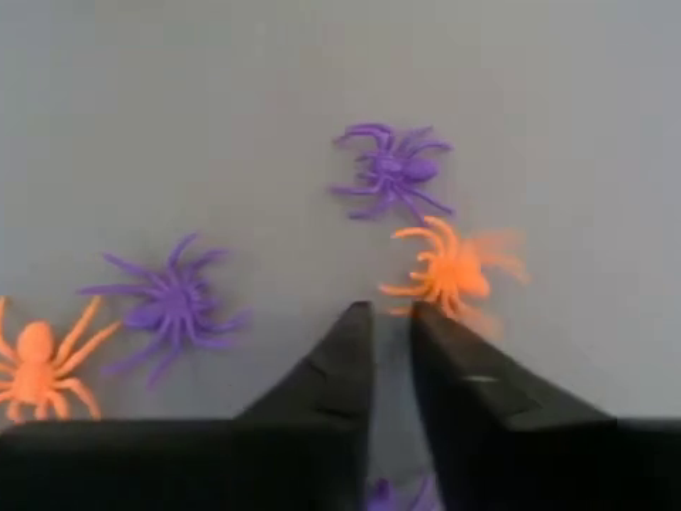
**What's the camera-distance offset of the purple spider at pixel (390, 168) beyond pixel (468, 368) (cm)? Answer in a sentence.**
The extra depth of the purple spider at pixel (390, 168) over pixel (468, 368) is 4.3cm.

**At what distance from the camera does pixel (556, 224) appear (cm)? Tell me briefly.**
From the lens, pixel (556, 224) is about 12.1cm away.

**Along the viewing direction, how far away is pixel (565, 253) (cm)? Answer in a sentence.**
Seen from the camera, pixel (565, 253) lies at a depth of 12.0cm.

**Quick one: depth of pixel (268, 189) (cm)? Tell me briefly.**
Pixel (268, 189) sits 10.9cm from the camera.

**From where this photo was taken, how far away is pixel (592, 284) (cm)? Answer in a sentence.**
From the look of it, pixel (592, 284) is 12.0cm from the camera.

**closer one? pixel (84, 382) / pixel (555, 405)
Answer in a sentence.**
Of pixel (84, 382) and pixel (555, 405), the shallower in depth is pixel (555, 405).

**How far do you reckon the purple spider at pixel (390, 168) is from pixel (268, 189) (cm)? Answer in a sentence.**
The straight-line distance between the purple spider at pixel (390, 168) and pixel (268, 189) is 3.1cm.

